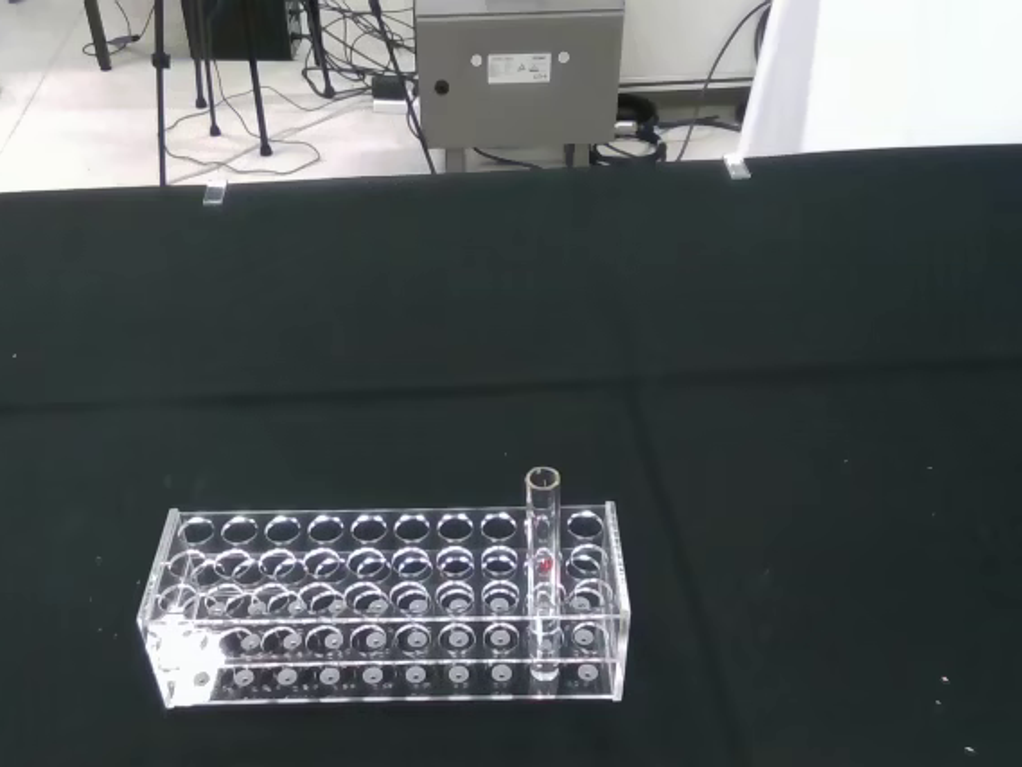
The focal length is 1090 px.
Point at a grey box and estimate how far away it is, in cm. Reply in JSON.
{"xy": [518, 72], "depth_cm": 196.8}
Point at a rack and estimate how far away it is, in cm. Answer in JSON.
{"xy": [383, 609], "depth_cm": 59.0}
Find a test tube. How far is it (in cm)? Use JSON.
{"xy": [545, 572], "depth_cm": 54.9}
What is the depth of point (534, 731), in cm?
57.9
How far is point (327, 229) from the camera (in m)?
0.984
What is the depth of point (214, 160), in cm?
248.7
